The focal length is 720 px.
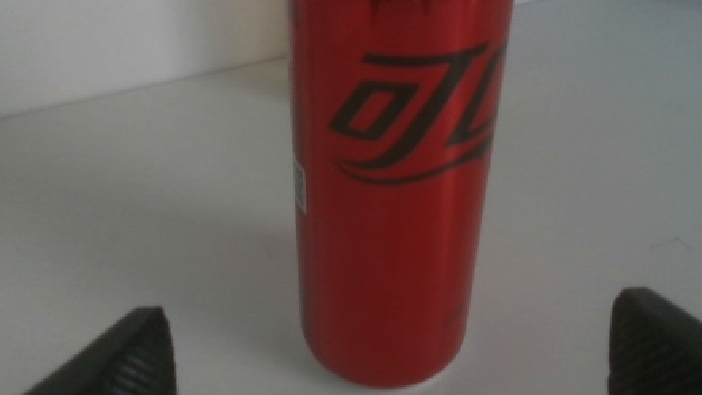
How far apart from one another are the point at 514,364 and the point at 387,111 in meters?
0.12

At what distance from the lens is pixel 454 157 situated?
18.7cm

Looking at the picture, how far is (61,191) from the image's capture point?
0.33 metres

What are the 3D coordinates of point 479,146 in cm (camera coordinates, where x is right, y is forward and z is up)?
(3.5, 19.4, 1.4)

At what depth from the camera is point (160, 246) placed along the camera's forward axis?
301mm

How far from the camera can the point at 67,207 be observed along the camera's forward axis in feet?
1.05

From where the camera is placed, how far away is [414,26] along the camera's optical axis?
0.521 ft

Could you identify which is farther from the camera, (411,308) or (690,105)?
(690,105)

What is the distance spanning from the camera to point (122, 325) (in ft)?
0.36

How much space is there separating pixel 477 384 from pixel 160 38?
0.808 feet

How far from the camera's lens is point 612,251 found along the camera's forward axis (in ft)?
0.97

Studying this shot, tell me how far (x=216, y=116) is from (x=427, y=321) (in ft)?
0.65

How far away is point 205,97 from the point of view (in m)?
0.40

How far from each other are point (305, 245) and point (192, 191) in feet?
0.41

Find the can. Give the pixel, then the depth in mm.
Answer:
(396,119), 174 mm

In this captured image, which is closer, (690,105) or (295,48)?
(295,48)

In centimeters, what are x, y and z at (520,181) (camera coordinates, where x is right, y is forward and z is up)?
(8.0, 33.6, 0.7)

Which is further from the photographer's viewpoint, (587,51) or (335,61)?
(587,51)
